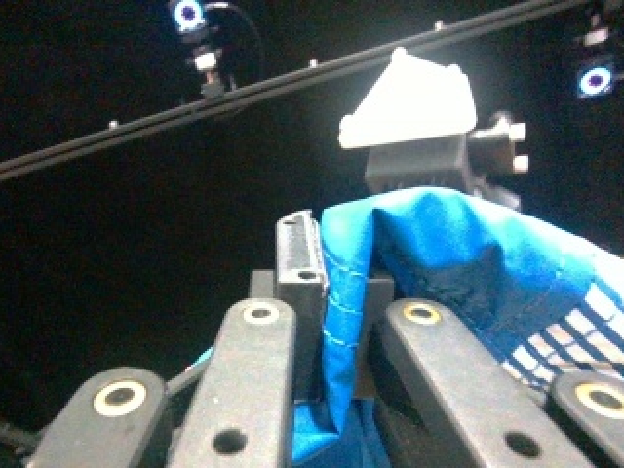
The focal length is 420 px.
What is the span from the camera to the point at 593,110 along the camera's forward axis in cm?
104.1

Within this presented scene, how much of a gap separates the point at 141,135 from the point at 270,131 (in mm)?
328

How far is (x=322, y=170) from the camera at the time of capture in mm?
1146

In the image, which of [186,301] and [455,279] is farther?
[186,301]

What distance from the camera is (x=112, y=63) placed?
3.318 feet

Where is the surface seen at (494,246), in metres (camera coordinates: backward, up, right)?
(-0.091, -0.003, 0.038)

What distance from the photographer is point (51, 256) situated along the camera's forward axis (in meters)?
1.180

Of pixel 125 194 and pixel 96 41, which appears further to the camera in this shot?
pixel 125 194

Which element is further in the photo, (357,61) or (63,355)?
(63,355)

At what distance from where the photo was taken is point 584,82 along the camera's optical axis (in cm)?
99.0

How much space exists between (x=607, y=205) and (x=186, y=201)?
109.8cm

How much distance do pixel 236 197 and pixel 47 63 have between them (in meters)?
0.577

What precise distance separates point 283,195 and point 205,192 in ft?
0.715

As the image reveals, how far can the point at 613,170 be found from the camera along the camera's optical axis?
109.0cm

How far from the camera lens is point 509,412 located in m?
0.056

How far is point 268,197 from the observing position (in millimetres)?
1186

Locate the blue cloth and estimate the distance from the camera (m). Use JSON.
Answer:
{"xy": [467, 264], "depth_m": 0.091}

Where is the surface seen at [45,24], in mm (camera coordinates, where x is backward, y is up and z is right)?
(-962, 505, -640)
